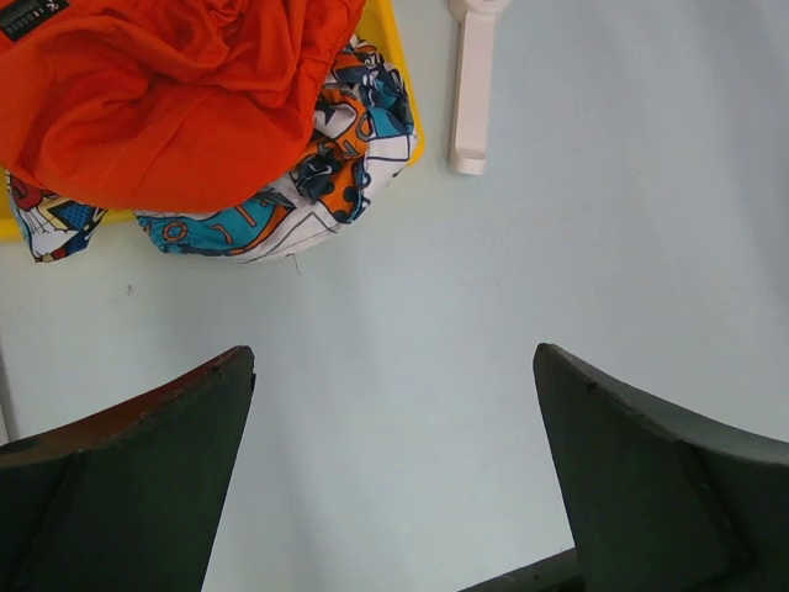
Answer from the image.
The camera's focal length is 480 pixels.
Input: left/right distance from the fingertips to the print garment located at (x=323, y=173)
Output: It comes to 5.3 centimeters to the left.
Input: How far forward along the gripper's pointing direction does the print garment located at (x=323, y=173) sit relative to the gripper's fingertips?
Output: About 21.9 centimeters.
